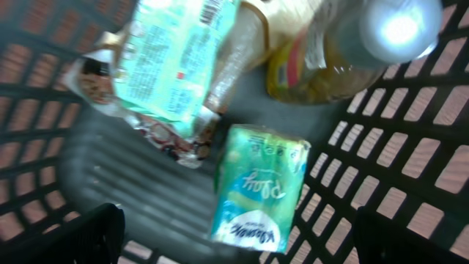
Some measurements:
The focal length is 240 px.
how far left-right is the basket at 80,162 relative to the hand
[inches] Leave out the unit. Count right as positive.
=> -6.4
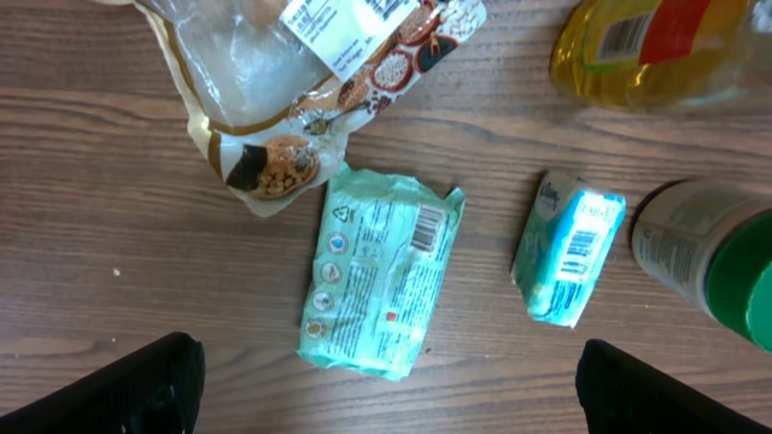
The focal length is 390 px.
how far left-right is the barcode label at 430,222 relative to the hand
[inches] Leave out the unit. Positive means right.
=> 0.9
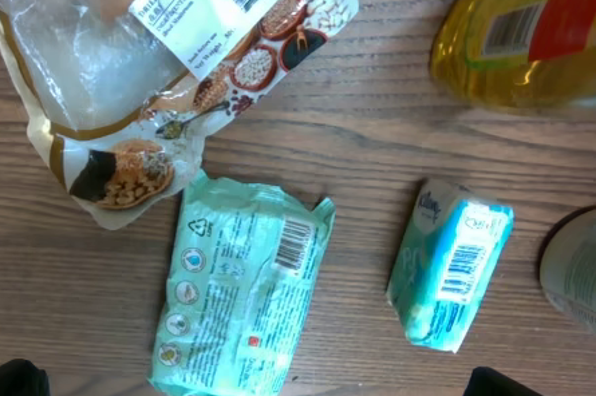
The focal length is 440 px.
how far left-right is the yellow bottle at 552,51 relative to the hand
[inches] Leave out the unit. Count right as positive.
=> 3.7
